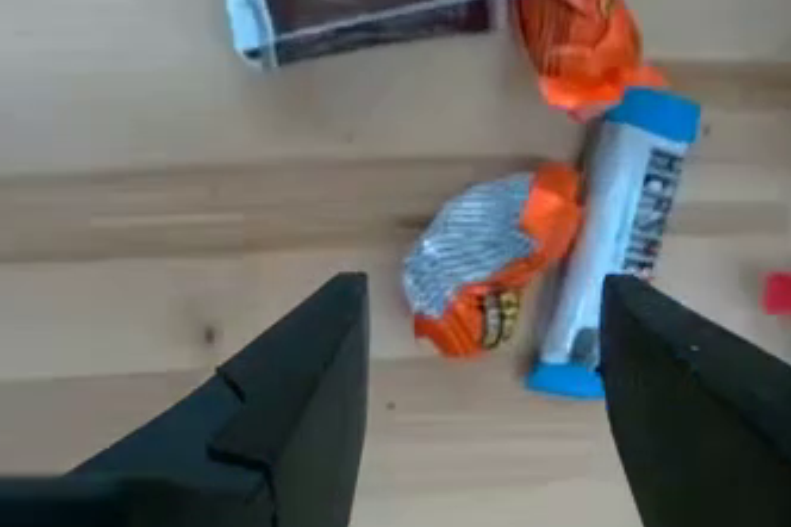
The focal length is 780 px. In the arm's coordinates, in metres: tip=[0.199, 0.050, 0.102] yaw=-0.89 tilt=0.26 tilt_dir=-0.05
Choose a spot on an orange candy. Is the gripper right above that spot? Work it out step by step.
Orange candy: pixel (475, 265)
Where the gripper would land: (397, 184)
Offset right in the picture ≈ 0.018 m
Offset up in the picture ≈ -0.019 m
Picture right, in the arm's axes = (cos(yaw), sin(yaw)) = (cos(-0.89), sin(-0.89)) = (0.629, -0.777)
Picture up, in the arm's axes = (-sin(yaw), cos(yaw)) = (0.777, 0.629)
Move = offset right × picture right + offset up × picture up = 0.018 × (0.629, -0.777) + (-0.019) × (0.777, 0.629) = (-0.003, -0.026) m
New position = tip + move = (0.199, 0.050) + (-0.003, -0.026) = (0.196, 0.024) m
Length of the move = √((-0.003)² + (-0.026)²) = 0.026 m
Lined up (within 0.02 m)? 0.026 ≥ 0.02, so no
